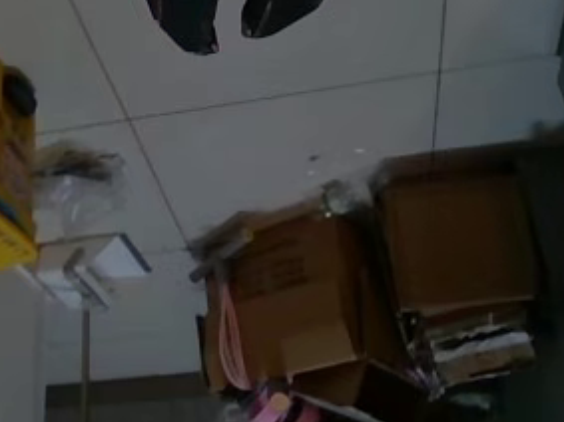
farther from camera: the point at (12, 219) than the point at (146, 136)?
no
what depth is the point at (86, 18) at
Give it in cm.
~110.5 centimeters
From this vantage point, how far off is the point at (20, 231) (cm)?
~109.6 centimeters
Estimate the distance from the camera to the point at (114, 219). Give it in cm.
~166.4 centimeters
